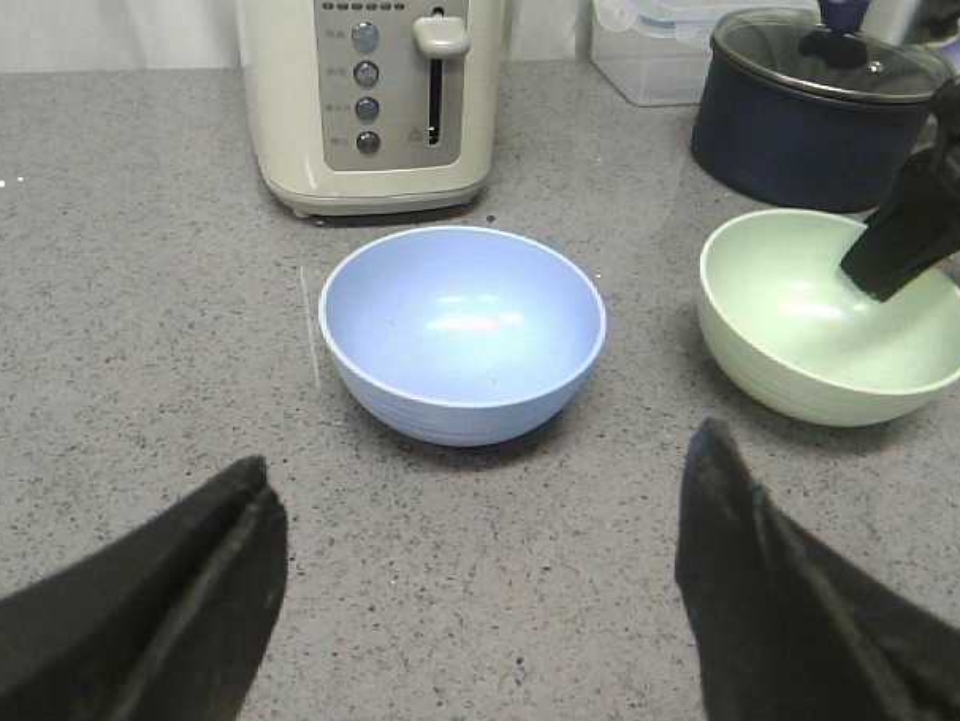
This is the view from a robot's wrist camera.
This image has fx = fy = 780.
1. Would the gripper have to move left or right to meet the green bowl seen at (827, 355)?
right
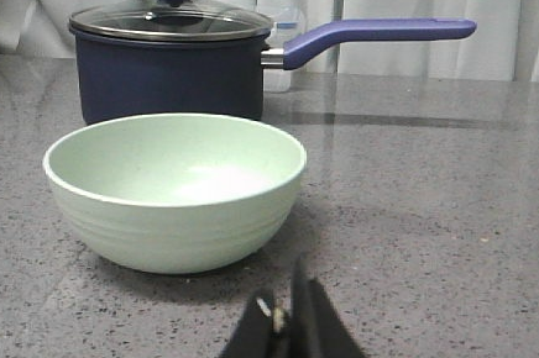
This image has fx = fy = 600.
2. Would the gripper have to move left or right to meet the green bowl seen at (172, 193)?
left
